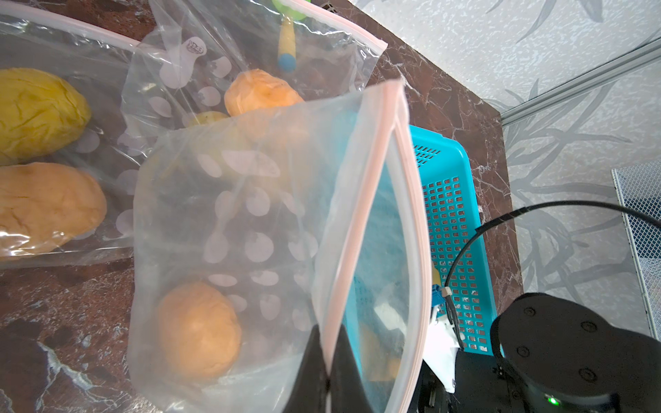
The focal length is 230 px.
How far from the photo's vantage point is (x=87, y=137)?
0.224 metres

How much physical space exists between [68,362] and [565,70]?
1.057 m

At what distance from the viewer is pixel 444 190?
1.300ft

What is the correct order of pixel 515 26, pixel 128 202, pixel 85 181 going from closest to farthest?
pixel 85 181, pixel 128 202, pixel 515 26

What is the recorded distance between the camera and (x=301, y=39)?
0.245 meters

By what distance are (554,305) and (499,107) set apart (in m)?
0.795

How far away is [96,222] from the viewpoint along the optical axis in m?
0.194

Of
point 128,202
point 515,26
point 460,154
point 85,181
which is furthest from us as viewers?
point 515,26

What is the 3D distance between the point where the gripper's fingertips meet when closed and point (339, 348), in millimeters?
20

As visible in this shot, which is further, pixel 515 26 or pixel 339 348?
pixel 515 26

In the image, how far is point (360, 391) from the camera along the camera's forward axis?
0.062 meters

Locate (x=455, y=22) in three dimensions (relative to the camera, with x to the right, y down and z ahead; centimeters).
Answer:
(28.6, -38.5, 52.0)

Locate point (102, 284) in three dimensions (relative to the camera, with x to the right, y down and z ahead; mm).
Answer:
(-210, 68, 214)

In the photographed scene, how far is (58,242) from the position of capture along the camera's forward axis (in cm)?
17.8

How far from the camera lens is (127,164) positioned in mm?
236

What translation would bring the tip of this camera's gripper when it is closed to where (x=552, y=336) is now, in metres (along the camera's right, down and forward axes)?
(0.139, 0.026, 0.048)

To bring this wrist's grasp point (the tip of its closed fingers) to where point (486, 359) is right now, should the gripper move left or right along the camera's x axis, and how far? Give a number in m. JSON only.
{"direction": "right", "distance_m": 0.143}

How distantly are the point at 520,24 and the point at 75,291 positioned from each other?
852 millimetres

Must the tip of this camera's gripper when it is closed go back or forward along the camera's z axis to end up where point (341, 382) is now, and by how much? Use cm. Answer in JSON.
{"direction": "back", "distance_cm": 3.0}

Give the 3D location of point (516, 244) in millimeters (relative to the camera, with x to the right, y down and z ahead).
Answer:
(524, 102, 644)

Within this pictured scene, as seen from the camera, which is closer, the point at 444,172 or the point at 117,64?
the point at 117,64

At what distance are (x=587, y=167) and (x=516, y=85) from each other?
27.4 cm

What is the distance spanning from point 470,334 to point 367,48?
403 mm

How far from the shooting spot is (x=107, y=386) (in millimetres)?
204

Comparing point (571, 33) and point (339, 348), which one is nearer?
point (339, 348)

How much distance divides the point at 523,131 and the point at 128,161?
38.71 inches

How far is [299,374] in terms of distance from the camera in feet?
0.223
